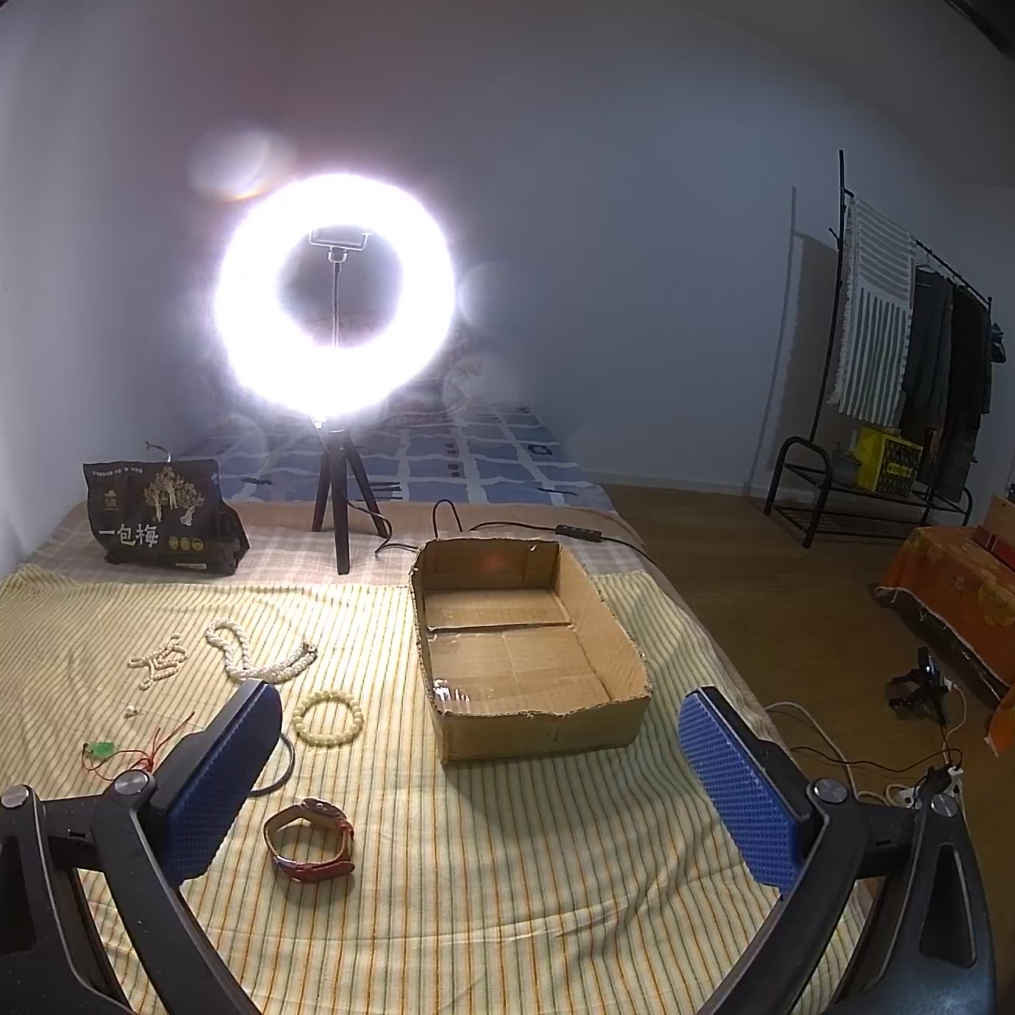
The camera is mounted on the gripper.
Prompt: Tell me how wide the box at (531, 664) is.
1. 282 millimetres
2. 189 millimetres
3. 423 millimetres
4. 126 millimetres
Response: 2.

Prompt: What is the depth value of the box at (531, 664)?
1. 1673 millimetres
2. 865 millimetres
3. 447 millimetres
Response: 3.

Prompt: closer to camera: the black snack bag at (153, 512) or the watch at (318, 812)?
1. the black snack bag
2. the watch
Response: 2.

Prompt: Give me the range from the camera to the striped cloth at (578, 882).
1. 722 millimetres
2. 250 millimetres
3. 1226 millimetres
4. 425 millimetres
Response: 2.

Prompt: Along the viewing direction, how far away is the clothes rack at (852, 523)?
1. 1846 millimetres
2. 3788 millimetres
Response: 1.

